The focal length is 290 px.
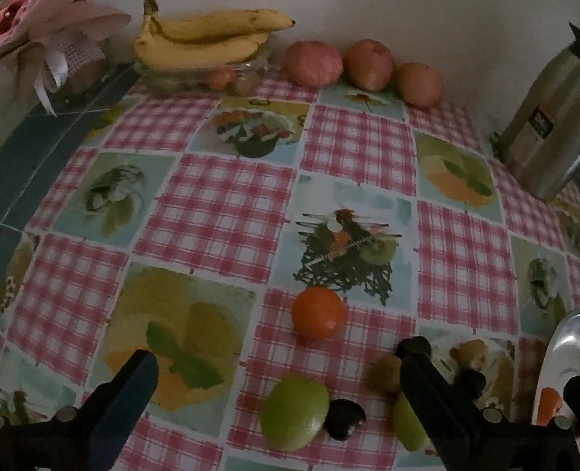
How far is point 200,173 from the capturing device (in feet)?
0.928

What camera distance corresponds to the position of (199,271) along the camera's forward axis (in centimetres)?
22.9

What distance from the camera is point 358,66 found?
1.178 feet

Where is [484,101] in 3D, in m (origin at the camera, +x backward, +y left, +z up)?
(-0.384, -0.336, 0.241)

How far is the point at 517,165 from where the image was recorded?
1.037 ft

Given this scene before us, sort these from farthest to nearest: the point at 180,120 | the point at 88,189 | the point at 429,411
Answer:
the point at 180,120 > the point at 88,189 > the point at 429,411

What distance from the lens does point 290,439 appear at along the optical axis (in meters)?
0.143

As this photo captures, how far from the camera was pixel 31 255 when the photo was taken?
22.4 cm

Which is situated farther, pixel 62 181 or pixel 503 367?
pixel 62 181

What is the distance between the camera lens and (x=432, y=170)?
11.98 inches

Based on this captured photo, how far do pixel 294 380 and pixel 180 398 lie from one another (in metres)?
0.088

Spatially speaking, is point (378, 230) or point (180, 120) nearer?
point (378, 230)

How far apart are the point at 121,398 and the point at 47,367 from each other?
7.98 inches

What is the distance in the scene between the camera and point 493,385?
0.614 feet

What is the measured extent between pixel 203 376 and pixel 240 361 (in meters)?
0.030

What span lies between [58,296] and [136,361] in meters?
0.205

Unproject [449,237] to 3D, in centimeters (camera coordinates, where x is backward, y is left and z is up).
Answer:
(-26.1, -15.9, 0.2)
